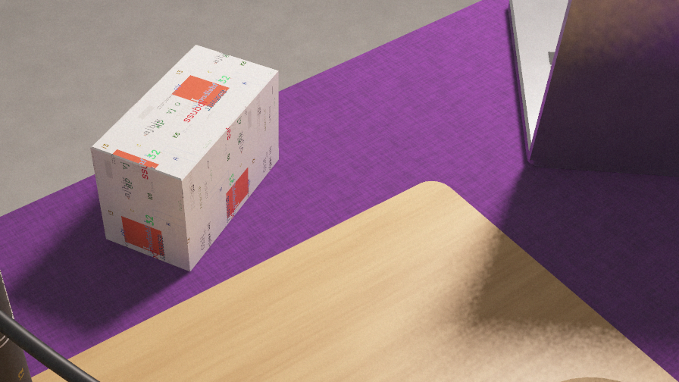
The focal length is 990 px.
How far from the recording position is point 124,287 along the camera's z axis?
60.2 centimetres

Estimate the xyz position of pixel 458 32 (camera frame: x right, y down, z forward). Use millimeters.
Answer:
(98, -131, 818)

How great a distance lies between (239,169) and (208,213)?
3.9 cm

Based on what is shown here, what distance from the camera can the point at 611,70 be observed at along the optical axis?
624 millimetres

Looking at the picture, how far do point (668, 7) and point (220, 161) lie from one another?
0.282m

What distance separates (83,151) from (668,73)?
1.584m

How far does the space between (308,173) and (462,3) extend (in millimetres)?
1899

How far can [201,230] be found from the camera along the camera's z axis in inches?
23.98

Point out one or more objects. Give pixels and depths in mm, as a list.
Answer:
- box (188, 155): 575 mm

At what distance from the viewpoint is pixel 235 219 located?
64.9 centimetres

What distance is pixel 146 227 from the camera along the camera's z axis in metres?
0.604

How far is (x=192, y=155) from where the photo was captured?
0.575 meters

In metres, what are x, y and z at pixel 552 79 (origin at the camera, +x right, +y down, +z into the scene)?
(0.136, -0.071, 0.633)

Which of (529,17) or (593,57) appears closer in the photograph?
(593,57)

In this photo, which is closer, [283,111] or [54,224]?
[54,224]

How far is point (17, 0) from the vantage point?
7.958ft

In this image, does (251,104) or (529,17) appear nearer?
(251,104)

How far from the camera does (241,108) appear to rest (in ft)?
2.000
